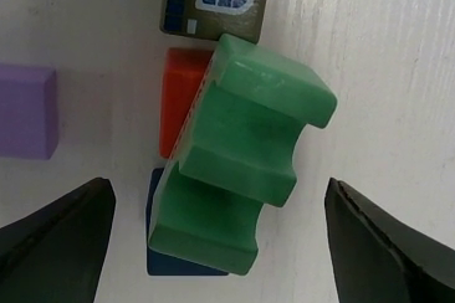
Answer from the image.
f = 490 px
**Question:** If a laser dot intended for the green block seen at column 245, row 148 fell on the blue block seen at column 160, row 266, would the dot be off to the left or right of where it should be? Return JSON.
**Answer:** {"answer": "left"}

**Question:** Which way do you tap the green block seen at column 245, row 148, left or right in this view, to open the gap between it and the blue block seen at column 160, row 266? Return JSON.
**Answer:** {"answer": "right"}

